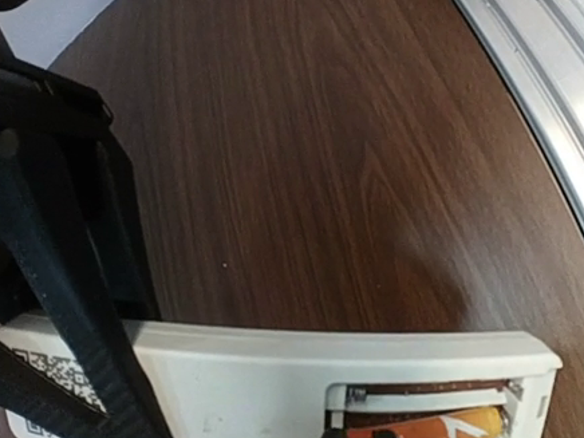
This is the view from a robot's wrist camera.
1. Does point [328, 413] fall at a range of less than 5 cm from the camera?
no
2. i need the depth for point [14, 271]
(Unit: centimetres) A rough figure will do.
I'd say 10 cm.
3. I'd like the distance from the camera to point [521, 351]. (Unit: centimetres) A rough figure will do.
Depth: 10 cm.
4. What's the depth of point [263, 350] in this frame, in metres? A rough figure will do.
Estimated at 0.10 m.
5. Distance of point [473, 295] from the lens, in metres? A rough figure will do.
I'd estimate 0.20 m.
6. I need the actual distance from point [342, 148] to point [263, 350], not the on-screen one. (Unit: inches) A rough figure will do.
Roughly 7 in.
